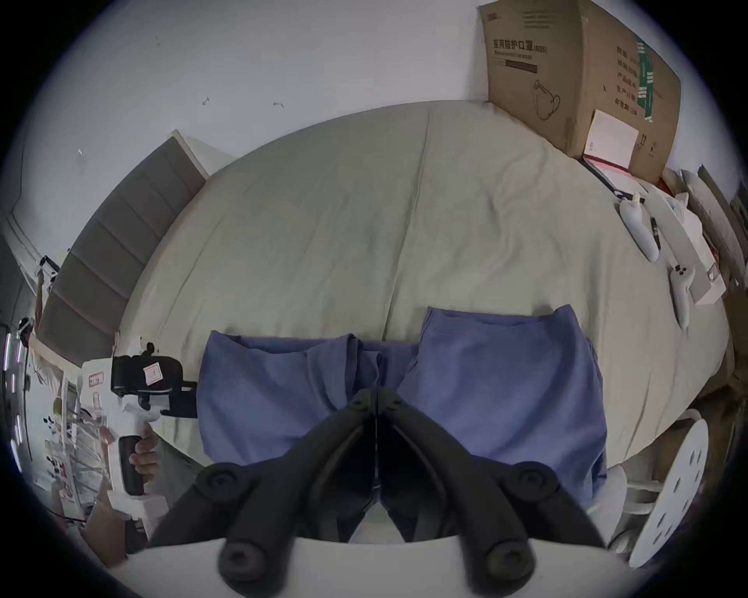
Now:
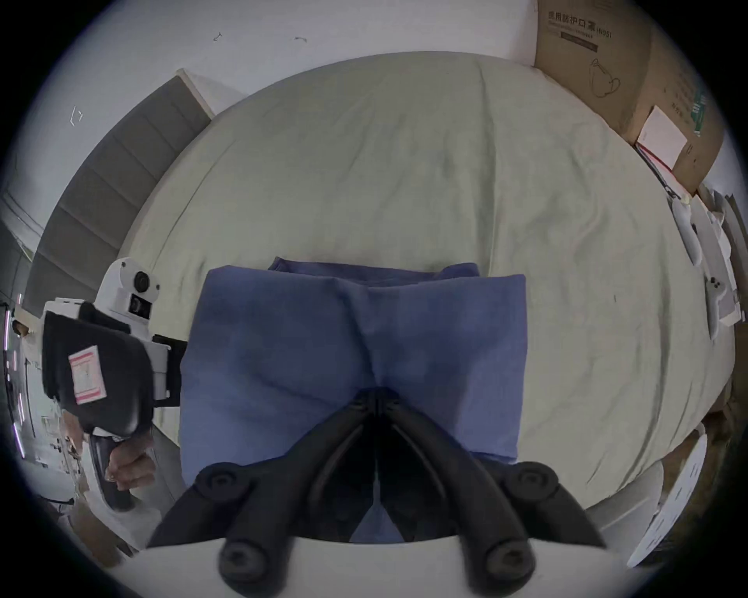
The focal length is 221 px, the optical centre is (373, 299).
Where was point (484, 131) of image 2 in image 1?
[409, 199]
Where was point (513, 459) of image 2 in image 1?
hidden
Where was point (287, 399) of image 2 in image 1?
[260, 410]
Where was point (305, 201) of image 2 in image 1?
[274, 279]
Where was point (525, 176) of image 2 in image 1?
[435, 237]
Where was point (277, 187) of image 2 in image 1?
[256, 266]
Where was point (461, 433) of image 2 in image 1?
hidden
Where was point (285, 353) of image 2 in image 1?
[259, 382]
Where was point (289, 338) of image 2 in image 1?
[261, 373]
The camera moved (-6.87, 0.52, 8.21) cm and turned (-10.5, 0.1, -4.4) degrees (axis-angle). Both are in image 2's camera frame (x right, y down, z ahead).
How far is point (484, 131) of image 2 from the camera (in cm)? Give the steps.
Same point in image 1: (409, 199)
Lens distortion: too large to triangulate
Depth by eye ≈ 20.1 cm
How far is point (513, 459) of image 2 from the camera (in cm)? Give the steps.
Same point in image 1: hidden, so can't triangulate
Depth by eye ≈ 9.9 cm
